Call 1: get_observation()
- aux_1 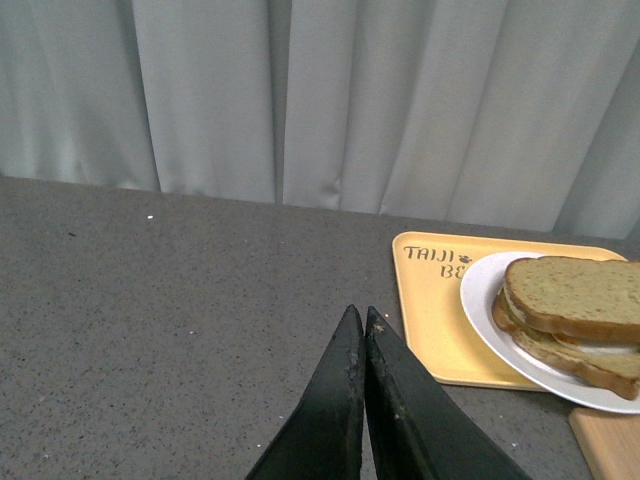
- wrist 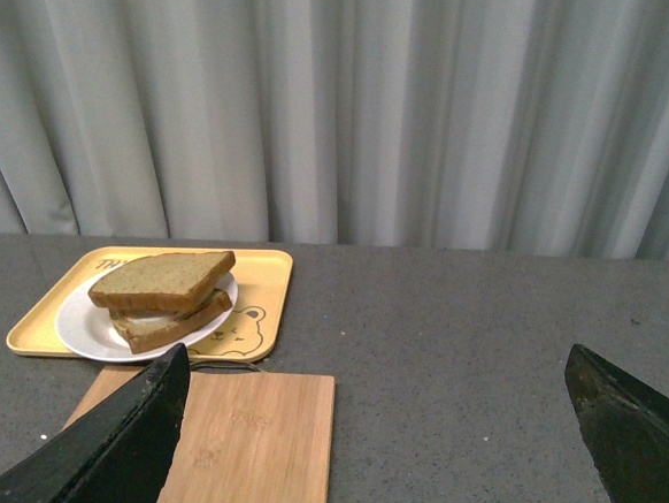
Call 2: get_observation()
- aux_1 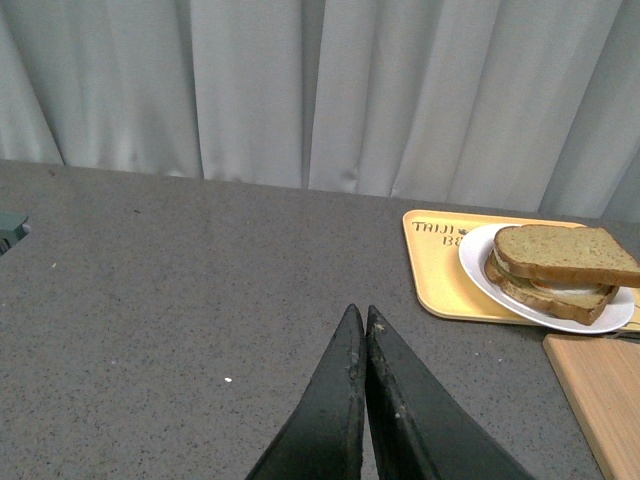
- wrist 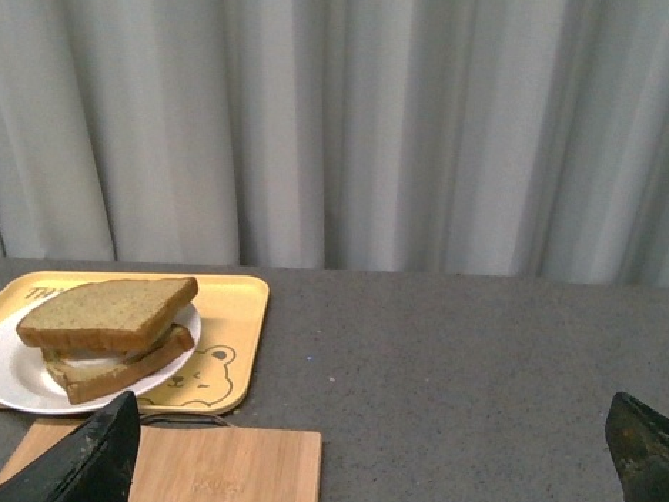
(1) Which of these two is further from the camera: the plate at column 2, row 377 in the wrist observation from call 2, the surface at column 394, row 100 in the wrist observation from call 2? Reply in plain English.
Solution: Looks like the surface at column 394, row 100 in the wrist observation from call 2.
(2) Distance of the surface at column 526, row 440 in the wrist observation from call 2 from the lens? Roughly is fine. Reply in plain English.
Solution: That's 18 inches.
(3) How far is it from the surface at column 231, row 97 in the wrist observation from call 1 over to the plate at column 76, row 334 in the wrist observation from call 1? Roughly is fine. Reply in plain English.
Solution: Around 14 inches.
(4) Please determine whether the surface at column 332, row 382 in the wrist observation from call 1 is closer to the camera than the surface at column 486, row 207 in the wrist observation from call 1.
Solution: yep
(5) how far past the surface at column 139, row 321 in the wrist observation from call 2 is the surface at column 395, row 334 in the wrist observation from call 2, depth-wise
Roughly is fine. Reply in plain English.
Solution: The gap is 5 inches.
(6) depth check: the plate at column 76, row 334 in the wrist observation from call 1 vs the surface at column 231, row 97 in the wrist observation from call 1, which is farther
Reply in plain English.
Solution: The farther one is the surface at column 231, row 97 in the wrist observation from call 1.
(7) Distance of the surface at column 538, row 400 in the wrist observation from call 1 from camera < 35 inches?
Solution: yep
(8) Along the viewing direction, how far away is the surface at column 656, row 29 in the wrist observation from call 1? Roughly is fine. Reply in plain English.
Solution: About 22 inches from the camera.
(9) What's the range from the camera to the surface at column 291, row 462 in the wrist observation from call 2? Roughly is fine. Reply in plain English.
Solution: Roughly 17 inches from the viewpoint.
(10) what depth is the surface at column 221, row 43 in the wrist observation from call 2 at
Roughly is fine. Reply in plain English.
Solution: The camera is 24 inches from the surface at column 221, row 43 in the wrist observation from call 2.
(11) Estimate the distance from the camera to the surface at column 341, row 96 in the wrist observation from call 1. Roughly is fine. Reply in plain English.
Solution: Looks like 25 inches.
